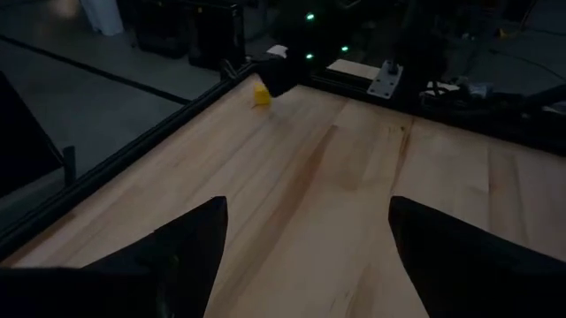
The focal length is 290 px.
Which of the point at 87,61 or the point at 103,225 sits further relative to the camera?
the point at 87,61

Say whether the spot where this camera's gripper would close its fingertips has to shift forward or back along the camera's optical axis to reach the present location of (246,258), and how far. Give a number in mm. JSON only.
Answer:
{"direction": "forward", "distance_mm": 242}

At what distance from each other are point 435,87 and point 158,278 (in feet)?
2.175

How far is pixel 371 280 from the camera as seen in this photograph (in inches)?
13.25

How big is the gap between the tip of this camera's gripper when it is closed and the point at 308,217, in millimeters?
297

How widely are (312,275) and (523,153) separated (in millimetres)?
470

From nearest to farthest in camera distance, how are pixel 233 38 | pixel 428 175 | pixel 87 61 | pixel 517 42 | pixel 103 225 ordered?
pixel 103 225, pixel 428 175, pixel 233 38, pixel 87 61, pixel 517 42

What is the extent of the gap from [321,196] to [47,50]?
11.557 feet

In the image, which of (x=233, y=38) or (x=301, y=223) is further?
(x=233, y=38)

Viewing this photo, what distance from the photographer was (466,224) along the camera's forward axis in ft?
0.260

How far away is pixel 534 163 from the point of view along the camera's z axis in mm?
499

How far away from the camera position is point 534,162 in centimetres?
50.3

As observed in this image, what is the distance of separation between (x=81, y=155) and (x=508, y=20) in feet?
13.908

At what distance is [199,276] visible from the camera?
0.267 feet

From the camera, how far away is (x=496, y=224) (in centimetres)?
40.1

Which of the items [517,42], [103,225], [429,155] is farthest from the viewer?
[517,42]

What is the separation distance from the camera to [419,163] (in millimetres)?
489

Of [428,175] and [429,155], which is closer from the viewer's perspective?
[428,175]

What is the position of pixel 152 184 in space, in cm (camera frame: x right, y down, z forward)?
(-20.2, 3.4, 43.5)

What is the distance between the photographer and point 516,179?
0.470 meters

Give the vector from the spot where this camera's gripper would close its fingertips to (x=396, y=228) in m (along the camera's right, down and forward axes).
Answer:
(0.030, 0.005, -0.008)

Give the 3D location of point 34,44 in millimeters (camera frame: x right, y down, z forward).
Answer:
(-2528, -1181, 2857)

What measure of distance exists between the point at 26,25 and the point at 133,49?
152.7cm

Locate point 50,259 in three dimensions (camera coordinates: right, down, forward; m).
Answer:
(-0.282, 0.118, 0.341)

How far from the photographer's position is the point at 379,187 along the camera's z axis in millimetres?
446

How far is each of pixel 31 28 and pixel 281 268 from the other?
426.5cm

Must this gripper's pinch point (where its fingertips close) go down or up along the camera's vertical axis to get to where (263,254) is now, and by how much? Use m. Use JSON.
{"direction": "down", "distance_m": 0.097}
